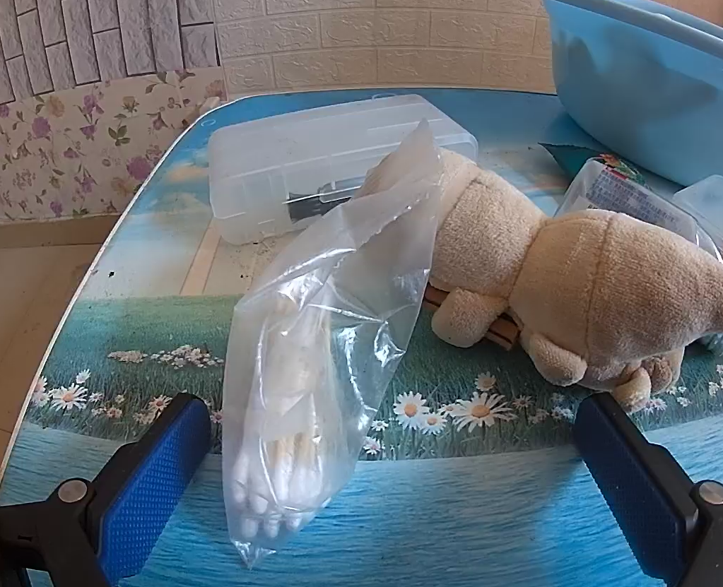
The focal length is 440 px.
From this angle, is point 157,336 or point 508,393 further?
point 157,336

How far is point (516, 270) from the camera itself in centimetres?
10.5

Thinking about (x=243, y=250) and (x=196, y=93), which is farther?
(x=196, y=93)

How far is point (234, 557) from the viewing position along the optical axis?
90 millimetres

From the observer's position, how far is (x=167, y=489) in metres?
0.086

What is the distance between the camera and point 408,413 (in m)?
0.118

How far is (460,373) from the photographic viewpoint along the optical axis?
0.126m

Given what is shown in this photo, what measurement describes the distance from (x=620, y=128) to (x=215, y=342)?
22.8 cm

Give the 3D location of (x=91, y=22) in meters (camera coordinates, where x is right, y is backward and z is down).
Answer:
(-0.564, -0.627, -0.537)

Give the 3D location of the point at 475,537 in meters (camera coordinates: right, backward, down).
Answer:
(0.027, -0.092, 0.060)

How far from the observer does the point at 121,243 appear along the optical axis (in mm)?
182

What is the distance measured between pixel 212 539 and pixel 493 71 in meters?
0.829

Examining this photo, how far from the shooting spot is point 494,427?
113 mm

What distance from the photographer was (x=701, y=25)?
0.787 ft

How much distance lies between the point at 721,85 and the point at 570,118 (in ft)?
0.438

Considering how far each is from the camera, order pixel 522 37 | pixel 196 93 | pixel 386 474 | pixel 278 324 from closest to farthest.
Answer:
pixel 278 324, pixel 386 474, pixel 522 37, pixel 196 93

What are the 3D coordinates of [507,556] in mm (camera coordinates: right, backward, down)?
(34, -87, 64)

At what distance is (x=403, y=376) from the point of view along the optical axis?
12.6 cm

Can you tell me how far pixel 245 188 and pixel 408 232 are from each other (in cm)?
8.6

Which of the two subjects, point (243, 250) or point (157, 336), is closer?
point (157, 336)

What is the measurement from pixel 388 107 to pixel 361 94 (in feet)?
0.382

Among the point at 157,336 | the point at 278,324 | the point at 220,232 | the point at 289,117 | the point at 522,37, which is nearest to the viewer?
the point at 278,324

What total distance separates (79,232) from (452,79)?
1032mm
